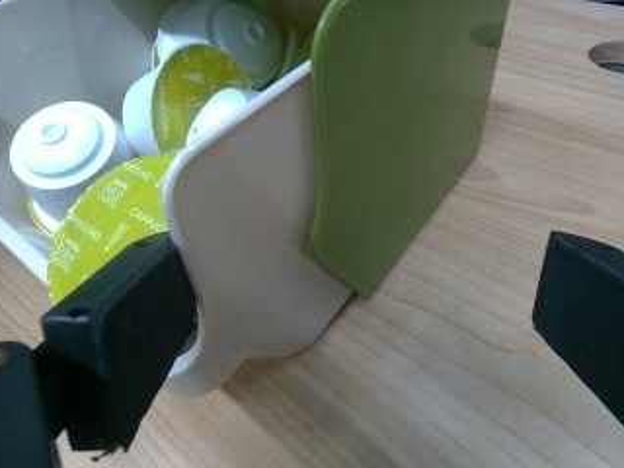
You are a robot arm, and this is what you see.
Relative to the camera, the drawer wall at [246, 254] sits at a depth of 10 centimeters.
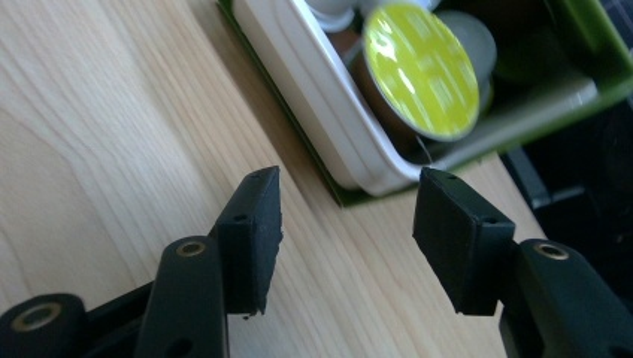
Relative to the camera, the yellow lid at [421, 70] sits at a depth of 12 centimeters.
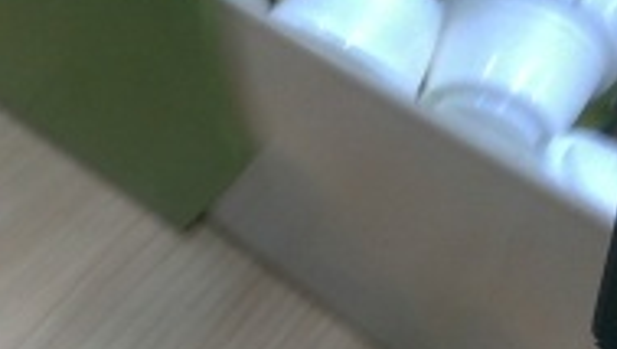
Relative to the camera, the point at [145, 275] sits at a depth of 24 centimeters.
